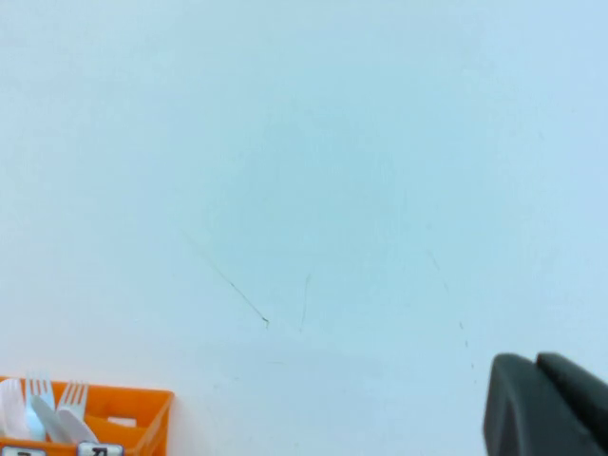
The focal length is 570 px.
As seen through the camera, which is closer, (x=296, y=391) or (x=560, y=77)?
(x=560, y=77)

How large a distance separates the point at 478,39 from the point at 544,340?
0.913 ft

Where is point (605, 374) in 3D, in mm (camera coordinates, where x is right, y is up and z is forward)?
(279, -124, 535)

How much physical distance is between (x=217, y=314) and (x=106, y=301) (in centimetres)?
11.0

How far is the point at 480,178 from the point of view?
51.9 centimetres

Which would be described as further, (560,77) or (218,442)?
(218,442)

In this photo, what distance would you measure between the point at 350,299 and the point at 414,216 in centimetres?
9.9

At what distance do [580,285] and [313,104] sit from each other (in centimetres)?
29.3

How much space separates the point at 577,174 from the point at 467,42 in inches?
5.93

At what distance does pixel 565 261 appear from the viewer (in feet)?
1.723

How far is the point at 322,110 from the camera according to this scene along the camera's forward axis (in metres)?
0.521

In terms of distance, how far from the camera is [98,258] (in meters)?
0.564

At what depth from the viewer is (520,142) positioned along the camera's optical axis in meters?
0.511

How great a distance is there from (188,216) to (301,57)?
0.590ft

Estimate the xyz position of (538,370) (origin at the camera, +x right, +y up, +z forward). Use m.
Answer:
(0.043, -0.024, 0.106)

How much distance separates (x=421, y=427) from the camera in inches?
22.10

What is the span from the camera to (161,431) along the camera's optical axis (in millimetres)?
557

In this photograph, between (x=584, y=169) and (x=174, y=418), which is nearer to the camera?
(x=584, y=169)

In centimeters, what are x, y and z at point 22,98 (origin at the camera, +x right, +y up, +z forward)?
(-26.3, 13.4, 54.6)

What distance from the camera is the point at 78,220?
0.560 meters

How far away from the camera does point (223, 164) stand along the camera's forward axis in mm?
538
